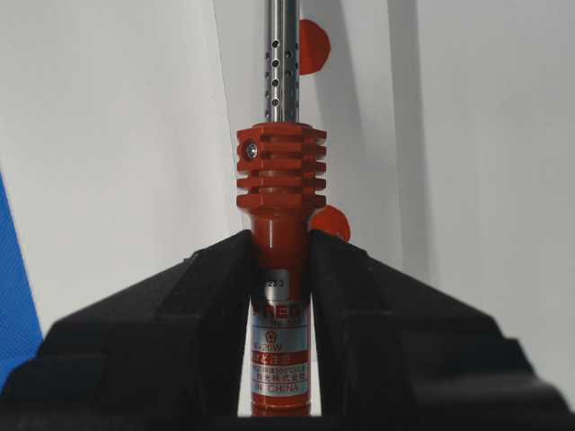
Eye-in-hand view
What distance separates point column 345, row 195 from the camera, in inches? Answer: 8.2
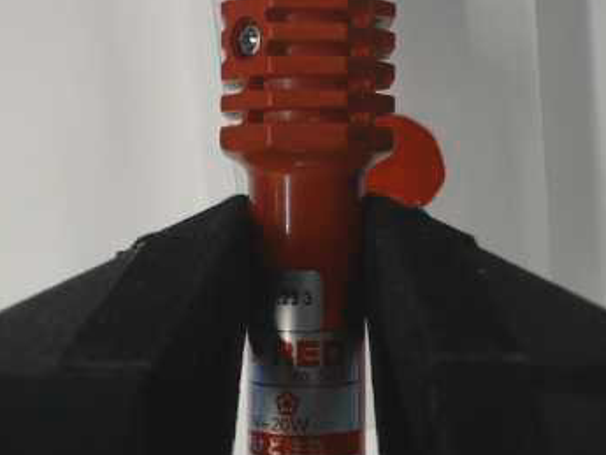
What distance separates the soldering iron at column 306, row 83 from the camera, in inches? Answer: 6.0
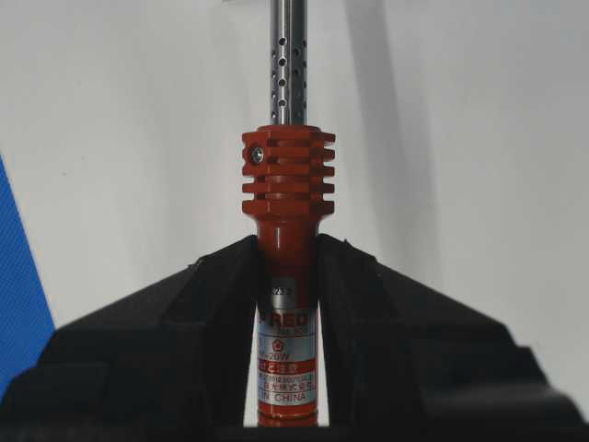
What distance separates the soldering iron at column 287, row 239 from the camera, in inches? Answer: 6.1
